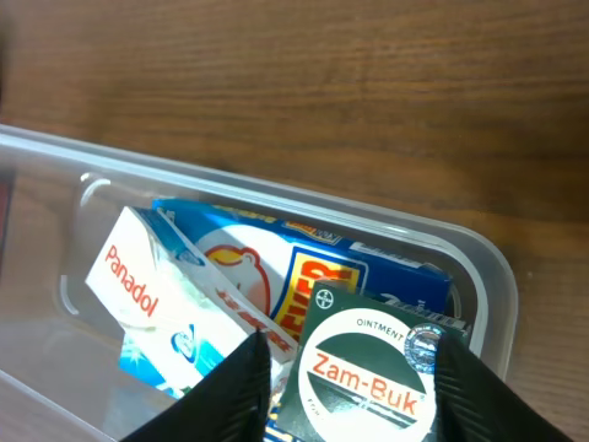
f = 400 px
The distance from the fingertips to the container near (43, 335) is 32 centimetres.
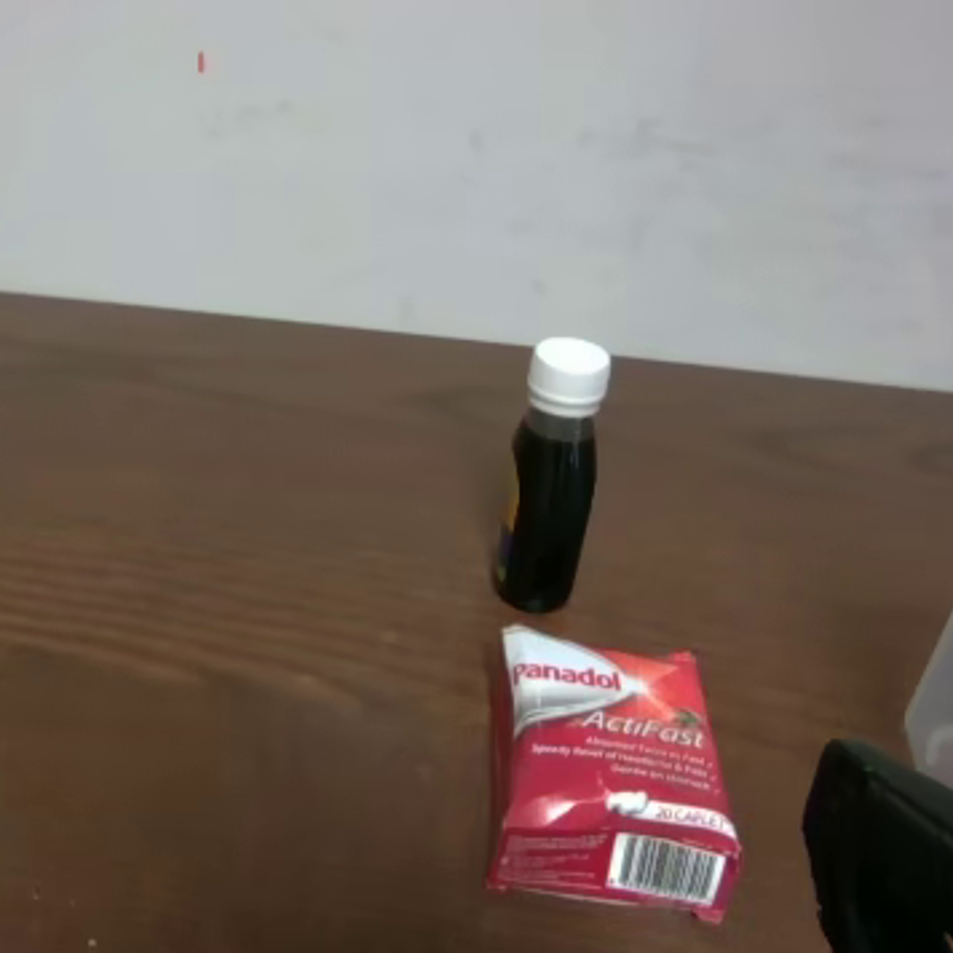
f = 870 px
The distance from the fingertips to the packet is 18 centimetres.
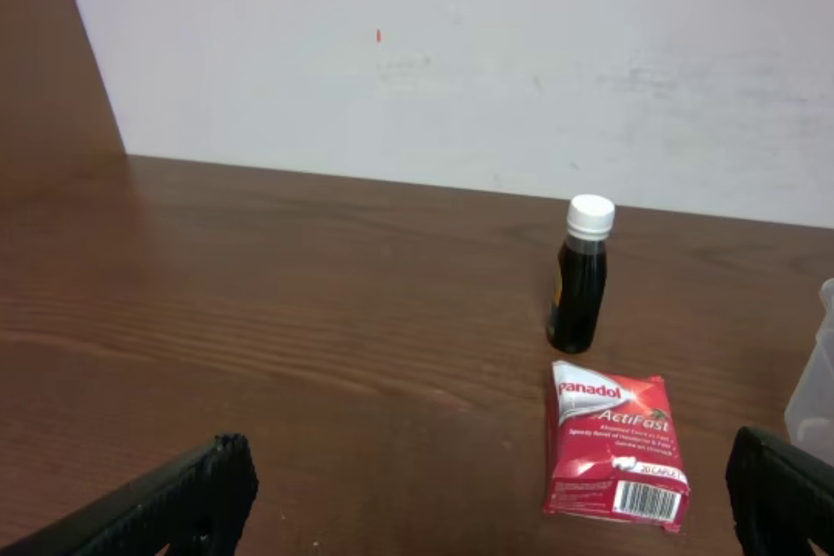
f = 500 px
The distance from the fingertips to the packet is 18 centimetres.
